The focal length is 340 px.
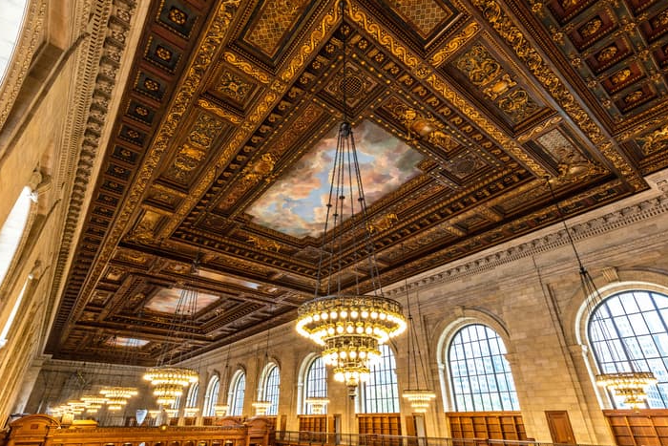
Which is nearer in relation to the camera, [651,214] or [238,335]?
[651,214]

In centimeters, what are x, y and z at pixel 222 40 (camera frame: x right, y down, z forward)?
(-151, -246, 463)

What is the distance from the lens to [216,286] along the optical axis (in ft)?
42.6

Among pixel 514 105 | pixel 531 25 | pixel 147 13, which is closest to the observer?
pixel 147 13

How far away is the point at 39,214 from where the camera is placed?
485 centimetres

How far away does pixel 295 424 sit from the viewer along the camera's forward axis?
16.2 metres

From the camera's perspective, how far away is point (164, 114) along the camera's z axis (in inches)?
219

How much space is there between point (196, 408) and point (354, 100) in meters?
24.6

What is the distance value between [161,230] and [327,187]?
4.64 meters

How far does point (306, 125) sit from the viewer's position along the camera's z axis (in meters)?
6.51

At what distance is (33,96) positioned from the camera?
276 centimetres

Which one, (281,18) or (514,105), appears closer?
(281,18)

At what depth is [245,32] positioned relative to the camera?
477 centimetres

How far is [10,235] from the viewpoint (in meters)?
4.46

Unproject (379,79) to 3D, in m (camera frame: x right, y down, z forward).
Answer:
(0.72, -2.30, 5.55)

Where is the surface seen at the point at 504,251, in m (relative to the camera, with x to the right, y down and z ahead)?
(5.14, 0.87, 10.50)

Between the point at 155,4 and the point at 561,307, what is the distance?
1066cm

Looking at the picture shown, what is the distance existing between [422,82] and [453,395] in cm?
960

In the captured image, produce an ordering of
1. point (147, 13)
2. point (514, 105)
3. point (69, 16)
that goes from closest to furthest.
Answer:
1. point (69, 16)
2. point (147, 13)
3. point (514, 105)

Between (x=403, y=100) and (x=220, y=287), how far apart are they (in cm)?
1012

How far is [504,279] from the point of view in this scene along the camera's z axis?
1041 cm

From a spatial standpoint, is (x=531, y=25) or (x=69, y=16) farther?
(x=531, y=25)

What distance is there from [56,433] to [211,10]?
49.2 ft
